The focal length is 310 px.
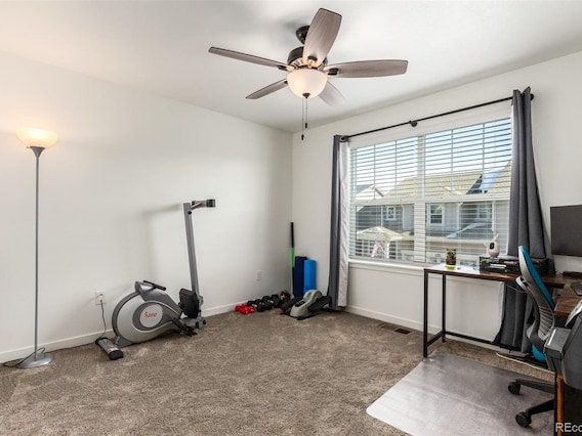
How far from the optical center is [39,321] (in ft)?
8.92

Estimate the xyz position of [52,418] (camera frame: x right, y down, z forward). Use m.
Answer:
(-1.40, 1.18, 1.84)

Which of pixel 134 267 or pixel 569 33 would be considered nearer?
pixel 569 33

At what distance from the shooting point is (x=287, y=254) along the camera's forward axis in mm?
4743

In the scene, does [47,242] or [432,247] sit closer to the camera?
[47,242]

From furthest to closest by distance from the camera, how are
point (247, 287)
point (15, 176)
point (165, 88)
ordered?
point (247, 287) → point (165, 88) → point (15, 176)

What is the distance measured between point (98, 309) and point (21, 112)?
188 centimetres

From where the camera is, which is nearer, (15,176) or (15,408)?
(15,408)

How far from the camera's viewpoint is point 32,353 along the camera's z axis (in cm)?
266

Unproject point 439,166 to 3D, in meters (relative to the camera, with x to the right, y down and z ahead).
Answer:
(1.60, -0.56, 3.32)

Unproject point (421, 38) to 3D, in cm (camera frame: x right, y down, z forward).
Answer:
(98, -134, 230)

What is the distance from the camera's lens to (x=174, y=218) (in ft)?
11.6

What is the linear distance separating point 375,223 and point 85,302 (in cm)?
325

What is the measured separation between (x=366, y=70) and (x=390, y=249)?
2.29 meters

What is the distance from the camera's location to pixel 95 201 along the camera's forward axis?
3.01 m

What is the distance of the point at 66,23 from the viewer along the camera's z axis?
2169 millimetres

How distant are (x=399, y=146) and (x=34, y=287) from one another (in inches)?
153

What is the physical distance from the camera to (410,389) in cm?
216

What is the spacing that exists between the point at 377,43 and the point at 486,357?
276 centimetres

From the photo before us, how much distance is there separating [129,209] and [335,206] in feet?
7.82

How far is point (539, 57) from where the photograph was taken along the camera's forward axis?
255 centimetres

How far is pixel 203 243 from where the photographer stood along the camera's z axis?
12.4 feet

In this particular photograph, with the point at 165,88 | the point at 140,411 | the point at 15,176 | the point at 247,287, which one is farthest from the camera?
the point at 247,287
